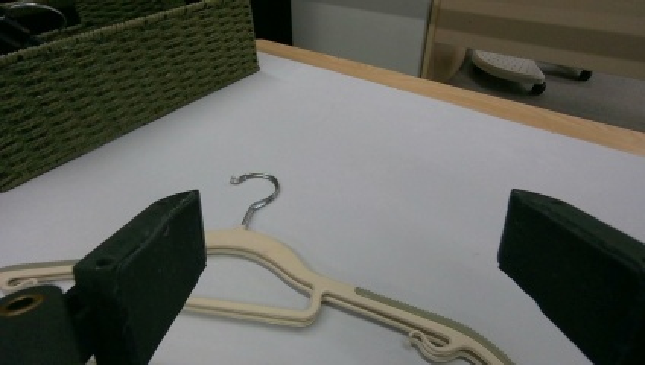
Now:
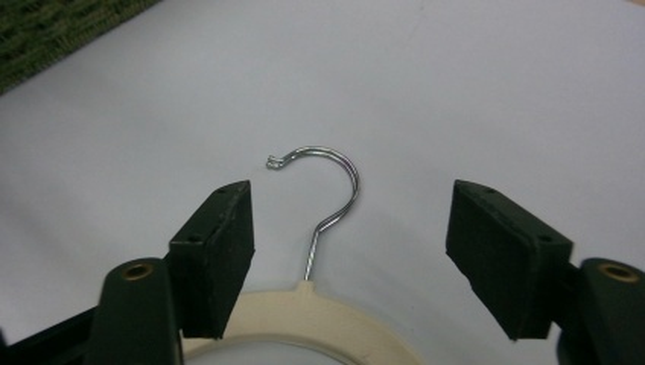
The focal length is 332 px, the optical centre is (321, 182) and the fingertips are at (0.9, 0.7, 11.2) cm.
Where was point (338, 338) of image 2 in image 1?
[252, 245]
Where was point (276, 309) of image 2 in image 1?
[223, 234]
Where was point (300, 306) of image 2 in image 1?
[236, 234]
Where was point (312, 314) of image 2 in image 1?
[241, 237]
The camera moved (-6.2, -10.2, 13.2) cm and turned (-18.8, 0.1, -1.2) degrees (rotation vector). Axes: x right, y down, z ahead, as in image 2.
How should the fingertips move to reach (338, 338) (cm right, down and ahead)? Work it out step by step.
Match in image 1: (252, 245)
Lens distortion: small
Corrected for the turn = (252, 245) rotated by (18.8, -0.1, 1.2) degrees = (252, 134)
Shift in y = 134 − 338 = -204 px
Pixels from centre = 134 − 182 = -48 px
Depth = (focal length × move down − pixels from centre × move ahead) ÷ shift = (332 × (-10.2) − (-48) × 13.2) ÷ (-204) = (-3386.4 − (-633.6)) ÷ (-204) = -2752.8 ÷ (-204) = 13.5 cm
Right of the camera = (x − centre x) × depth ÷ focal length = (338 − 321) × 13.5 ÷ 332 = 0.7 cm
Down from the camera = (y − centre y) × depth ÷ focal length = (338 − 182) × 13.5 ÷ 332 = 6.3 cm
Offset = (right, down, depth) − fingertips = (0.7, 6.3, 13.5) − (0.9, 0.7, 11.2) = (-0.2, 5.6, 2.3) cm
Is that point where the fingertips would close? no
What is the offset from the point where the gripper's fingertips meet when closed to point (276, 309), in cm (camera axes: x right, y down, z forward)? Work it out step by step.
Match in image 1: (223, 234)
Lens distortion: small
Corrected for the turn = (223, 234) rotated by (18.8, -0.1, 1.2) degrees = (222, 122)
Shift in y = 122 − 309 = -187 px
Pixels from centre = 122 − 182 = -60 px
Depth = (focal length × move down − pixels from centre × move ahead) ÷ shift = (332 × (-10.2) − (-60) × 13.2) ÷ (-187) = (-3386.4 − (-792)) ÷ (-187) = -2594.4 ÷ (-187) = 13.9 cm
Right of the camera = (x − centre x) × depth ÷ focal length = (276 − 321) × 13.9 ÷ 332 = -1.9 cm
Down from the camera = (y − centre y) × depth ÷ focal length = (309 − 182) × 13.9 ÷ 332 = 5.3 cm
Offset = (right, down, depth) − fingertips = (-1.9, 5.3, 13.9) − (0.9, 0.7, 11.2) = (-2.8, 4.6, 2.7) cm
Is that point where the fingertips would close? no
